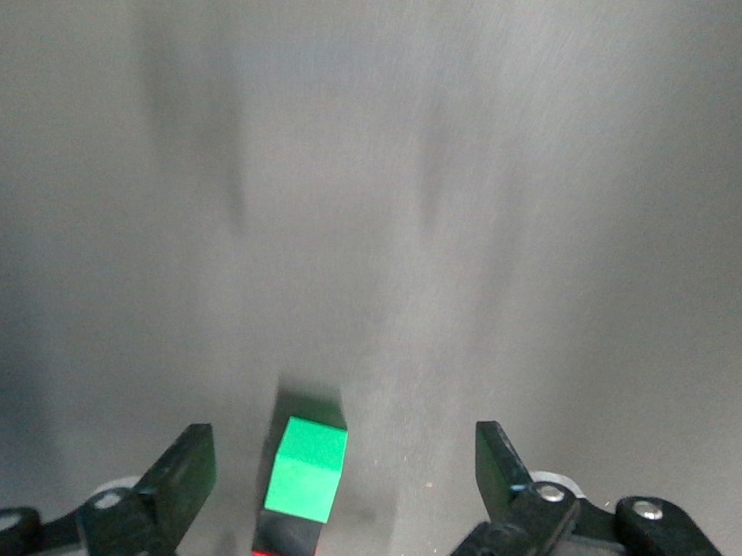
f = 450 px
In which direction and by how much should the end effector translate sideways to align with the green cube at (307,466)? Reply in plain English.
Taken left-right from the claw, the green cube at (307,466) is located 2.4 cm left.
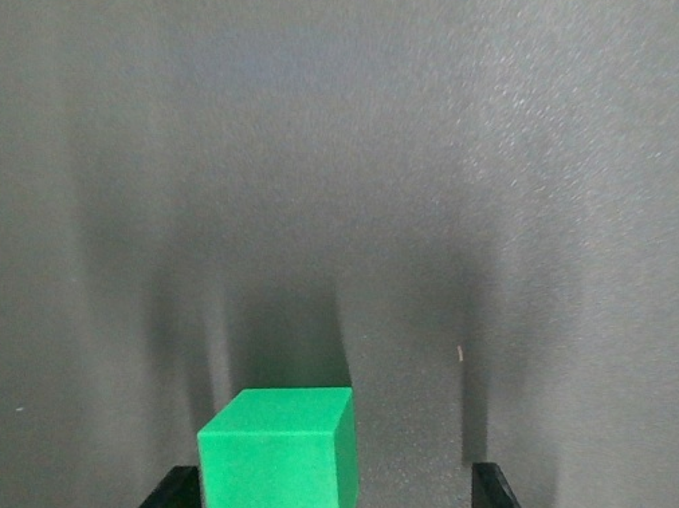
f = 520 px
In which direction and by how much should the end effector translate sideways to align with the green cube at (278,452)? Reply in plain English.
Taken left-right from the claw, the green cube at (278,452) is located 1.3 cm left.
